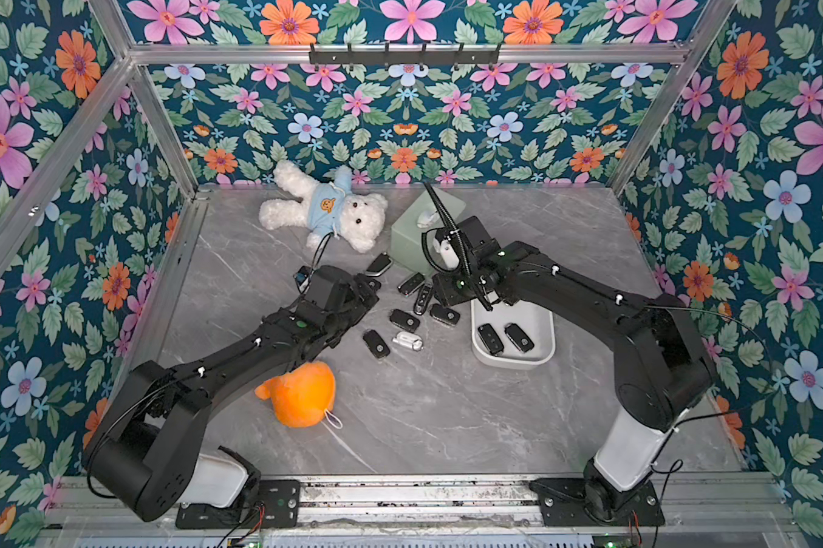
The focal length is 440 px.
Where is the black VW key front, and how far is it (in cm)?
(378, 349), 91.9 cm
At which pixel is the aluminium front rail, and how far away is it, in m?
(427, 503), 0.762 m
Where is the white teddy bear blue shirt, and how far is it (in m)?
(333, 210), 1.065 m
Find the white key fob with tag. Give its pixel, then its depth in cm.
(415, 342), 93.1 cm
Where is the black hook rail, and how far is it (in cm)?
(425, 57), 93.2 cm
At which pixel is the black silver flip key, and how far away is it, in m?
(382, 263), 1.050 m
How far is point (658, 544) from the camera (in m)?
0.70
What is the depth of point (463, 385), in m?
0.89
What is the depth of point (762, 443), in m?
0.80
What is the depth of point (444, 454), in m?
0.81
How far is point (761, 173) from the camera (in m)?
0.80
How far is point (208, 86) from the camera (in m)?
1.03
